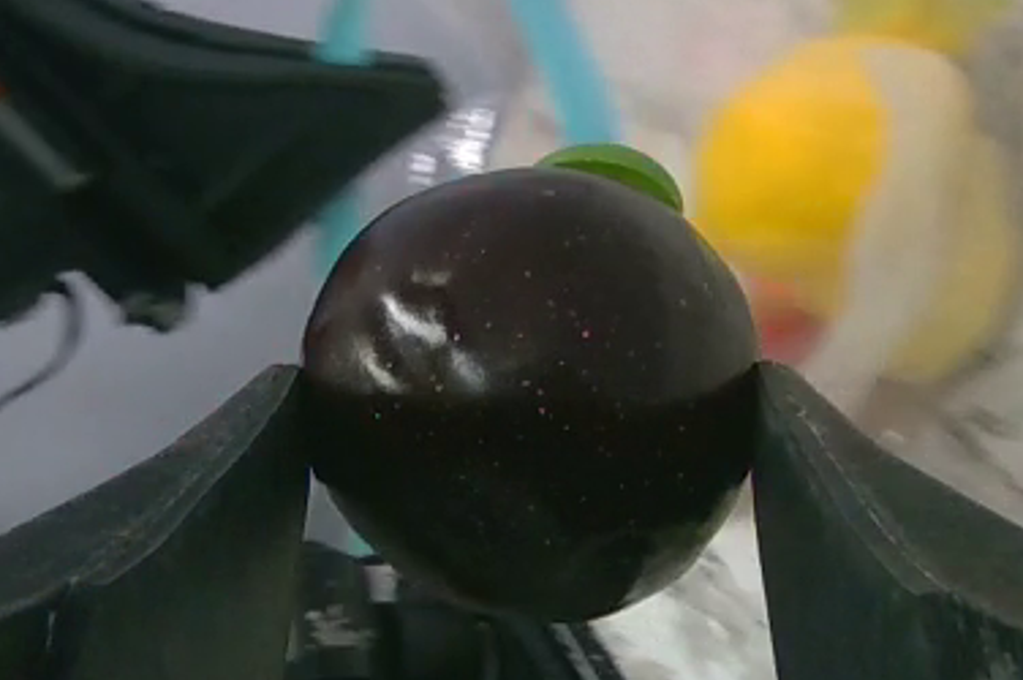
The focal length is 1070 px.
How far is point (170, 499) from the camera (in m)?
0.096
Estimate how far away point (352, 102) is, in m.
0.297
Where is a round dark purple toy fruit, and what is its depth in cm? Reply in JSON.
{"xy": [529, 387], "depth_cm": 12.6}
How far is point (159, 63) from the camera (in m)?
0.272
